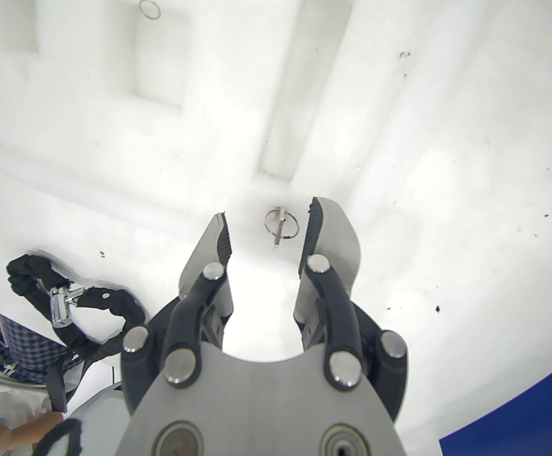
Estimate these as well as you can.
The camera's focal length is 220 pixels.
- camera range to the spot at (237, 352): 29.7cm.
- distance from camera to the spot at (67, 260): 24.9cm.
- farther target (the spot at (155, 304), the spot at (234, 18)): The spot at (155, 304).
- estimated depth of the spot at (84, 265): 24.7cm.
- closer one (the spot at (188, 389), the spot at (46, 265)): The spot at (188, 389).
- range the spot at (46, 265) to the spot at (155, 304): 13.9cm.
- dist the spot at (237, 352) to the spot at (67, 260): 24.3cm.
